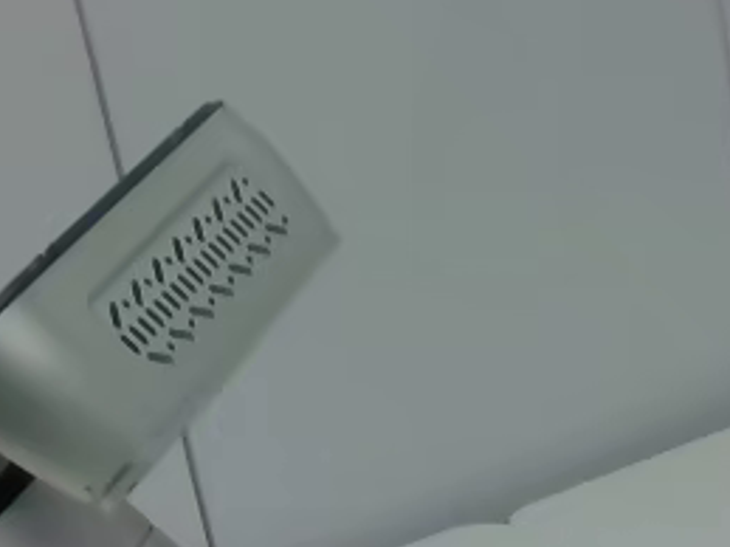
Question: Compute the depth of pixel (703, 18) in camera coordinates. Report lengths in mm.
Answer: 1022

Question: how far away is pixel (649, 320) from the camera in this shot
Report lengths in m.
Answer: 1.035

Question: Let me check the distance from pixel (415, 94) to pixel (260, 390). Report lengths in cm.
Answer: 18.6

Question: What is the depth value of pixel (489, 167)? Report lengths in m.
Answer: 0.976

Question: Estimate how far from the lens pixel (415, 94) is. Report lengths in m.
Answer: 0.951

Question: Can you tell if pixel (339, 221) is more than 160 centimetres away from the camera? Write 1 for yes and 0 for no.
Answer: 0

